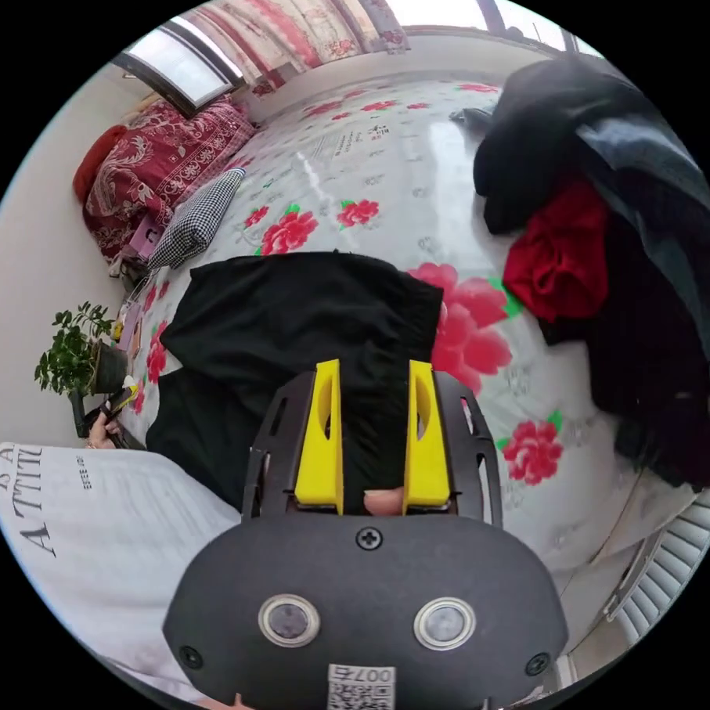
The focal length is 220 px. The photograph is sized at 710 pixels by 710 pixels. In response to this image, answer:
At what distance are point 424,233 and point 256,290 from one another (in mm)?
335

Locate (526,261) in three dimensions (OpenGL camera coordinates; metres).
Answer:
(0.248, 0.140, -0.245)

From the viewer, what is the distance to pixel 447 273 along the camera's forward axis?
30.4 cm

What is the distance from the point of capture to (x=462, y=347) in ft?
0.888

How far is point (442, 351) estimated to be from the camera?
278 mm

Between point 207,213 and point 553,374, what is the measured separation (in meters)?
0.984

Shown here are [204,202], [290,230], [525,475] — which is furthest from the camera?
[204,202]

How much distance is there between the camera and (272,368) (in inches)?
13.29

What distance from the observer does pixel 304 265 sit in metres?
0.369

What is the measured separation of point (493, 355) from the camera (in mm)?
253

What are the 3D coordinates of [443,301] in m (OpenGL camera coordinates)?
(0.126, 0.077, -0.295)

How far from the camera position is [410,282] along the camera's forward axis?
0.969 ft

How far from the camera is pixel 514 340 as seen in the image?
0.808ft

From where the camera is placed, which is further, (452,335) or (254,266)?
(254,266)

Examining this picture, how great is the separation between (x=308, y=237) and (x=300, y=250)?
0.121 feet

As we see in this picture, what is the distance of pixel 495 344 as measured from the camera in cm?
25.5

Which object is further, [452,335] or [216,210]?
[216,210]

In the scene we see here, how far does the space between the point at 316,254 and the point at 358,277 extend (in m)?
0.100

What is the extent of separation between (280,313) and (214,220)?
588mm

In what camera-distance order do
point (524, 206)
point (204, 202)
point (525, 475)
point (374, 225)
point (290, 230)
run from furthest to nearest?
point (204, 202), point (290, 230), point (374, 225), point (524, 206), point (525, 475)

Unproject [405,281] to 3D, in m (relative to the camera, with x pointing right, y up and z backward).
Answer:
(0.070, 0.105, -0.297)

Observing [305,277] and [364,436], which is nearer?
[364,436]

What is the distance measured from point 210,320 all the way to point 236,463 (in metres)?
0.321
